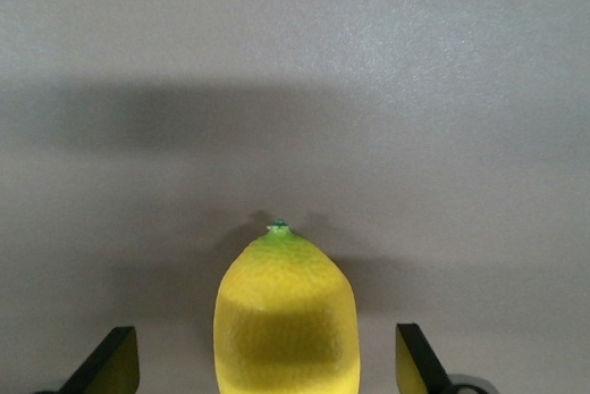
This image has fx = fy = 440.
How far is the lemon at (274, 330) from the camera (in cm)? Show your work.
Physical size ≈ 5.6 cm
Endpoints: (213, 330), (356, 330)
Size in pixels = 356 − 213 = 143 px
Depth = focal length × physical size / size in pixels = 440 × 5.6 / 143 = 17.2 cm
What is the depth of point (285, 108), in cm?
19.6
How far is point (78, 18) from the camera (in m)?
0.189
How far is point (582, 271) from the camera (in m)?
0.210
